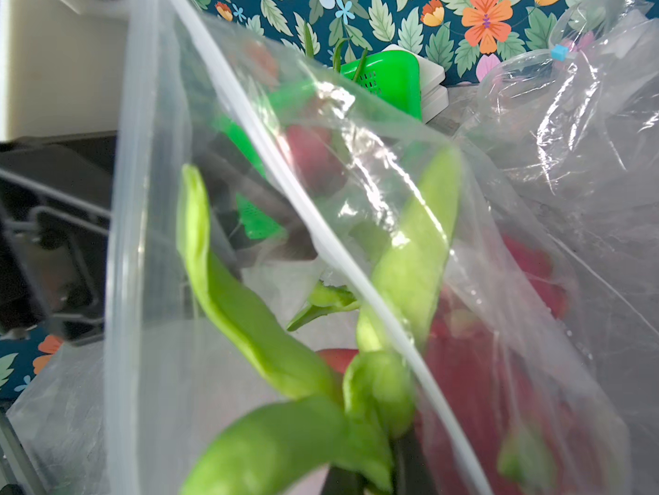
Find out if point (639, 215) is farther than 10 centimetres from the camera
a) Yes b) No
a
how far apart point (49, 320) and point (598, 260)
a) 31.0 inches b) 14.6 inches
b
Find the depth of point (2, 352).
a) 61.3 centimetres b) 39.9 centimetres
a
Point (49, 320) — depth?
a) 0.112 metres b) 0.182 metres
a
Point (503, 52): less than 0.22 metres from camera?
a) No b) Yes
a
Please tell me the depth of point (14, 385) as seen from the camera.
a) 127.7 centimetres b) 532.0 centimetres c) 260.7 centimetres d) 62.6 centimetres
d
